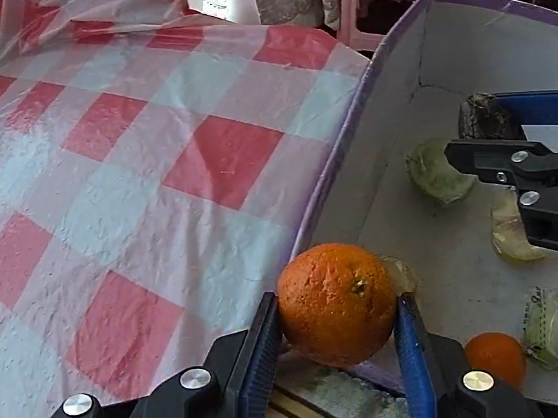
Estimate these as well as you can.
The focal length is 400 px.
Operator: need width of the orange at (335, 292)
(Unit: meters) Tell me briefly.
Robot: The orange at (335, 292): about 0.034 m.
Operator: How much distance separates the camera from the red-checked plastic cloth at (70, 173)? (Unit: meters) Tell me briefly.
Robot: The camera is 0.223 m from the red-checked plastic cloth at (70, 173).
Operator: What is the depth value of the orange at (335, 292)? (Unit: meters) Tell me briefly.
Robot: Maybe 0.107 m.
